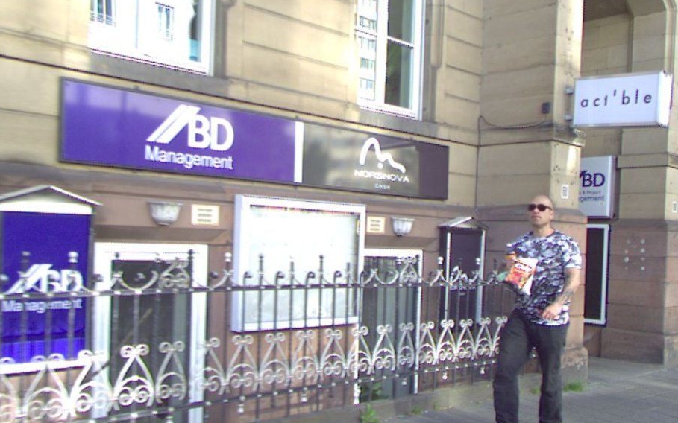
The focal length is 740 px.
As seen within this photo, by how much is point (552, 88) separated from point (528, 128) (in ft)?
1.48

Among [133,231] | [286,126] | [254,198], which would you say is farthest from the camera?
[286,126]

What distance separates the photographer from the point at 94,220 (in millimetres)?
5067

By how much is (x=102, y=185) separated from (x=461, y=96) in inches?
175

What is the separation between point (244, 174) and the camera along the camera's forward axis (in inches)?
240

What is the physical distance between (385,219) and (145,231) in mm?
2657

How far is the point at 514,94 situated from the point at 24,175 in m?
5.40

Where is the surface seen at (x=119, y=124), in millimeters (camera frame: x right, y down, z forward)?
(-1583, -602, 5251)

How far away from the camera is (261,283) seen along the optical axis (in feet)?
16.6

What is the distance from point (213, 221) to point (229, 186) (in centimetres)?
31

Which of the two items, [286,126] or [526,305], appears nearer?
[526,305]

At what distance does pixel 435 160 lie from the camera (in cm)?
793

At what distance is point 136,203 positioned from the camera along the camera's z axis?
17.3 ft

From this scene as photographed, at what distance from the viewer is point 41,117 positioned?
16.0 ft

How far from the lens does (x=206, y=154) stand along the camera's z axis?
579 cm

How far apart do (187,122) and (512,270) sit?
2.65 m

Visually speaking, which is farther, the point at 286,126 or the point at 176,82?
the point at 286,126

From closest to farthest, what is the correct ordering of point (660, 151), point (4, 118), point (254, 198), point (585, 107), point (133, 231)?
point (4, 118) → point (133, 231) → point (254, 198) → point (585, 107) → point (660, 151)

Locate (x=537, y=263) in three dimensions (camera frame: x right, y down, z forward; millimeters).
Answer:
(1395, 357, 5380)

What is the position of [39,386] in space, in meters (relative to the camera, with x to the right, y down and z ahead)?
(-5.14, 2.88, 12.20)

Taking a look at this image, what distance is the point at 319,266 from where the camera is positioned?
5.63 meters

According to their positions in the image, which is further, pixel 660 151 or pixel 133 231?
pixel 660 151

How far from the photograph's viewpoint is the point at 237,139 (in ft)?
19.8
